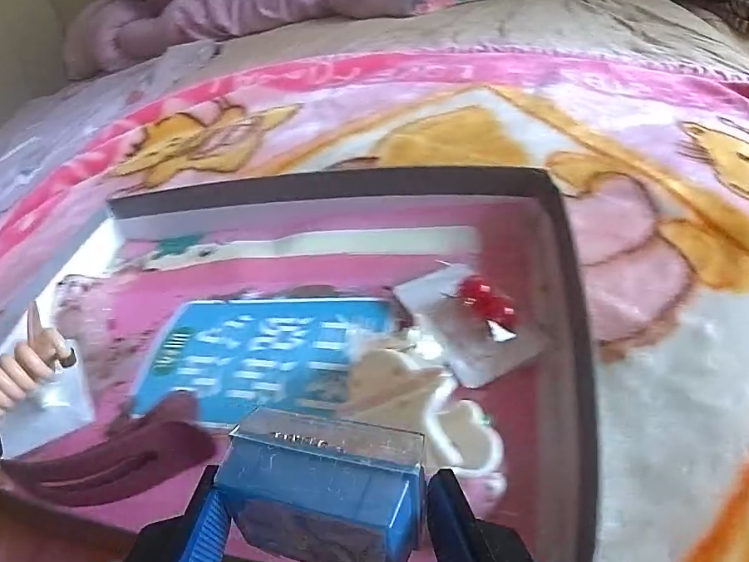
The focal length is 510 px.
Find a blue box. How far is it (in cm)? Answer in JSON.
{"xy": [312, 490], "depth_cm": 10.6}
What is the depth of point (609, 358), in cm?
20.3
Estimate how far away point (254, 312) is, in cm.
26.7
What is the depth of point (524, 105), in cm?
41.6
